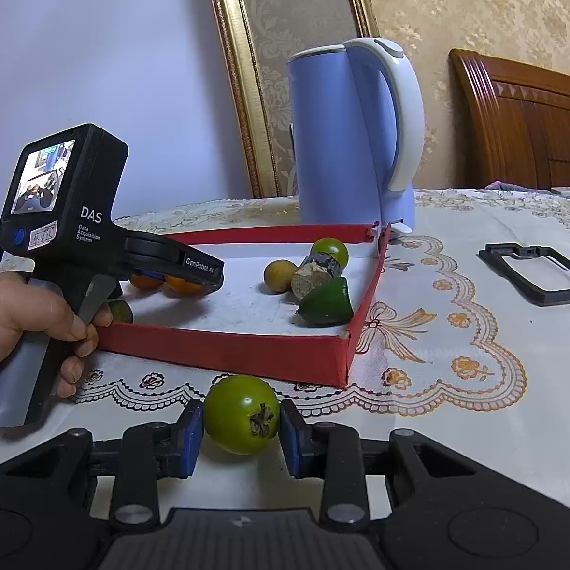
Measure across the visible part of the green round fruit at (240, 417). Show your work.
Physical span: about 3.1 cm
Edge pixels: (238, 454), (244, 375)
Apparent span = sqrt((244 - 238)^2 + (454 - 375)^2) = 79 px
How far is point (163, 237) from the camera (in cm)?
22.0
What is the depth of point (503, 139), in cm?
69.9
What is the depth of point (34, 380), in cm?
19.7
